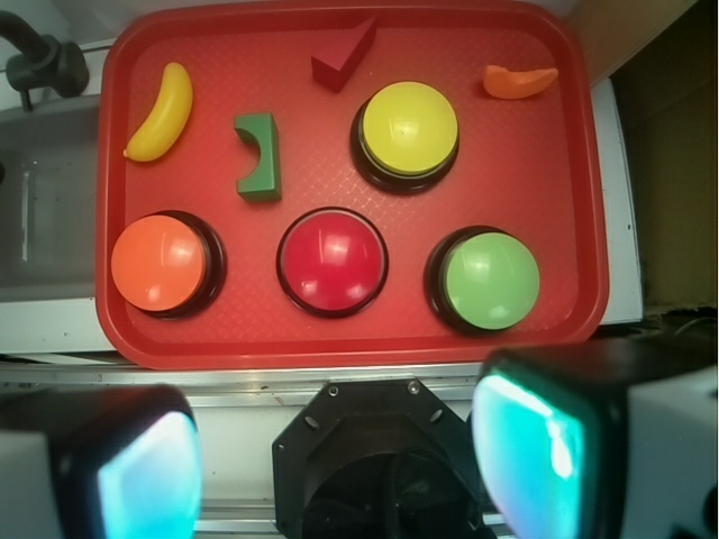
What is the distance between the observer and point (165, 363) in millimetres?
297

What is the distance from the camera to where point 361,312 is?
1.010 feet

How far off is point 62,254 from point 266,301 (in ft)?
0.63

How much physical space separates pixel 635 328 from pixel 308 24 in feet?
1.30

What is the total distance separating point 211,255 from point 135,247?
0.185 feet

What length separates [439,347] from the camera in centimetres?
29.6

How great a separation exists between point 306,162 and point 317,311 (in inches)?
4.98

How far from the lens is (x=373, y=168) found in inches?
11.63

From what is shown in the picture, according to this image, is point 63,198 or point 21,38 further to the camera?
point 63,198

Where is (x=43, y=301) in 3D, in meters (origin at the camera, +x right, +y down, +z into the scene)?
(-0.268, 0.024, 0.315)

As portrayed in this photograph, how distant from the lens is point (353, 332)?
309 mm

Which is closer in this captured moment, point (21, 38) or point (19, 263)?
point (21, 38)

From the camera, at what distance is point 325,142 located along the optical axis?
1.034 ft

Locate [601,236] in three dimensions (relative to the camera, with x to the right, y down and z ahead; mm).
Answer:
(215, -32, 295)

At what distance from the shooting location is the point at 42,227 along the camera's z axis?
1.046 ft

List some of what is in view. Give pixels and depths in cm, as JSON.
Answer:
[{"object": "orange button", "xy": [161, 262], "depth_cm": 27.4}, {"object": "yellow button", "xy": [410, 128], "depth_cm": 28.0}, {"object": "red tray", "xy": [338, 343], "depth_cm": 30.7}, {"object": "yellow banana", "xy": [161, 110], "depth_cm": 29.7}]

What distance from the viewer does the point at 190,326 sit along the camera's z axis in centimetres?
30.9
